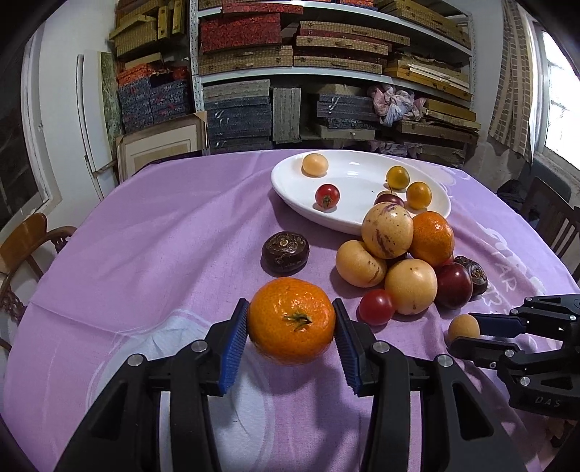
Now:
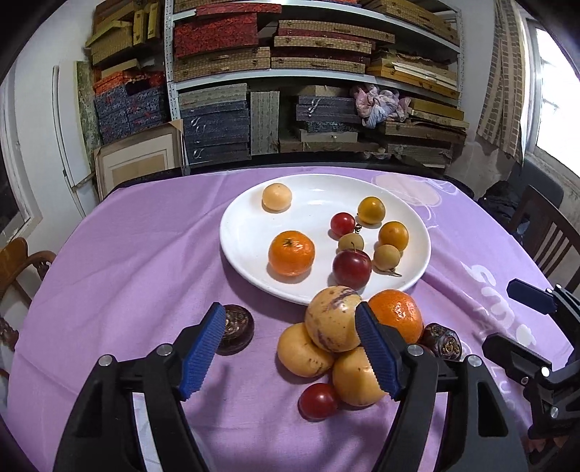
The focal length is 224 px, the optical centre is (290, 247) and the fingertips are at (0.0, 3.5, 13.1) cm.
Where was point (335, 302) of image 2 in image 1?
[388, 207]
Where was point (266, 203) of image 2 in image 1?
[306, 169]
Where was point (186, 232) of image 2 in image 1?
[230, 190]
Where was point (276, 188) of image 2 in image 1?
[315, 156]
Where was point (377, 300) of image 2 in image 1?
[418, 216]
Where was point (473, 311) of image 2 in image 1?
[492, 255]
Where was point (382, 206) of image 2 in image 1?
[407, 173]
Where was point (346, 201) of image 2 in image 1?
[375, 172]
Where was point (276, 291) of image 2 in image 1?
[329, 219]
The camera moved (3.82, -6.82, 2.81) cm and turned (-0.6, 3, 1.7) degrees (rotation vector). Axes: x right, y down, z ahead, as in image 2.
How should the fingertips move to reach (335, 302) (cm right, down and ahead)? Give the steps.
In image 1: (388, 207)
Lens distortion: small
With the camera's turn undone = (388, 207) rotated by (0.6, -3, -1.7) degrees = (373, 203)
Disparity in y = 203 − 302 = -99 px
Pixels from centre = 203 − 247 = -44 px
Depth = (focal length × move down − pixels from centre × move ahead) / disparity = (224 × (-6.82) − (-44) × 2.81) / (-99) = (-1527.68 − (-123.64)) / (-99) = -1404.04 / (-99) = 14.2 cm
Right of the camera = (x − centre x) × depth / focal length = (335 − 290) × 14.2 / 224 = 2.9 cm
Down from the camera = (y − centre y) × depth / focal length = (302 − 247) × 14.2 / 224 = 3.5 cm
Offset = (right, down, depth) − fingertips = (2.9, 3.5, 14.2) − (0.0, 3.5, 13.1) = (2.9, 0.0, 1.1) cm
Between the fingers? maybe
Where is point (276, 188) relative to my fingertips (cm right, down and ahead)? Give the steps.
In image 1: (315, 156)
Lens distortion: too large to triangulate
Estimated depth ≈ 31.6 cm
Right of the camera ≈ -2.2 cm
Down from the camera ≈ -8.6 cm
Offset = (right, down, depth) − fingertips = (-2.2, -8.6, 31.6) − (0.0, 3.5, 13.1) = (-2.2, -12.1, 18.5) cm
Between the fingers? no
